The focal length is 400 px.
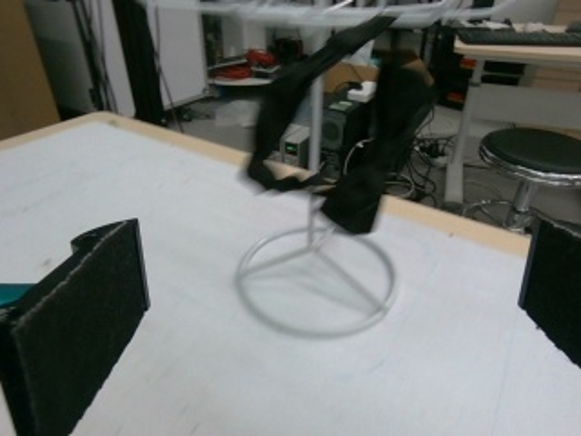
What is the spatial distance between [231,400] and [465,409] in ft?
0.47

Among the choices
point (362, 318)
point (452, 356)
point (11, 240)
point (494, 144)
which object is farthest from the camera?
point (494, 144)

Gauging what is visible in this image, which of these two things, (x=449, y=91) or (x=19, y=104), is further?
(x=449, y=91)

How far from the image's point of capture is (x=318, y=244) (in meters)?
0.37

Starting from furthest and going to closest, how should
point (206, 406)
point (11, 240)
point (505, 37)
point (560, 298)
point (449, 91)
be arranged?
point (449, 91) > point (505, 37) > point (11, 240) > point (206, 406) > point (560, 298)

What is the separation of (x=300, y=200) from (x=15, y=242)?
0.954ft

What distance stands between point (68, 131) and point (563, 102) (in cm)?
175.0

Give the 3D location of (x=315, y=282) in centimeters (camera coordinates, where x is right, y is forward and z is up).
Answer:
(2.1, 33.4, -5.4)

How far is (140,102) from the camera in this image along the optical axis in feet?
4.66

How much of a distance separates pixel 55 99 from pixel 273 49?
1610 millimetres

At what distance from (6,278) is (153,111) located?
122.6 cm

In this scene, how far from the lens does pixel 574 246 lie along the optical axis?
0.08 m

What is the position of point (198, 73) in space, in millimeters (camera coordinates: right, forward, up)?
(-630, 2710, 994)

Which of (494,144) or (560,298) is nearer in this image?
(560,298)

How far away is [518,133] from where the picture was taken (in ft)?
3.92

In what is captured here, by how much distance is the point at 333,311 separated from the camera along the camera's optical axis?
307 millimetres

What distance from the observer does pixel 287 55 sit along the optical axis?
307.5 centimetres

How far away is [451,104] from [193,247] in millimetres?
2718

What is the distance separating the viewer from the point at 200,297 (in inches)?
12.67

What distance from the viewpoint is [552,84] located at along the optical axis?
5.818ft

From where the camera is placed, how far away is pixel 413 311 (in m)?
0.31

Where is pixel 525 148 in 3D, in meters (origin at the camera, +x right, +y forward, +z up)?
(0.661, 1.104, 0.197)

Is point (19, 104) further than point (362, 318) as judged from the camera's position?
Yes
